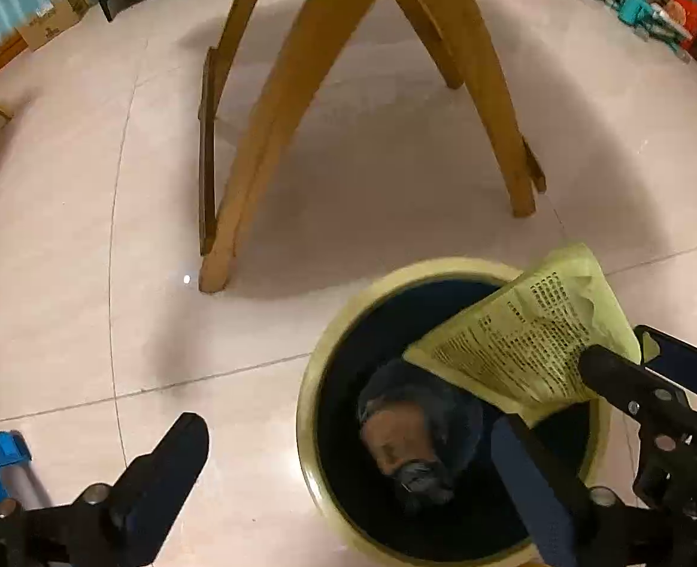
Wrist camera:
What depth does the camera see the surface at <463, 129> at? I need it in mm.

628 mm

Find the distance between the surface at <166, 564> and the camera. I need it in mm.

390 mm

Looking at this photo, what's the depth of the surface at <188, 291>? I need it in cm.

53.8 cm

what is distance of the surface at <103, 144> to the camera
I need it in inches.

27.0 in

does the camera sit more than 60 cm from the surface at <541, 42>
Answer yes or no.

Yes

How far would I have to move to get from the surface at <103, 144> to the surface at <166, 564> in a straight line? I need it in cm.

87.0 cm

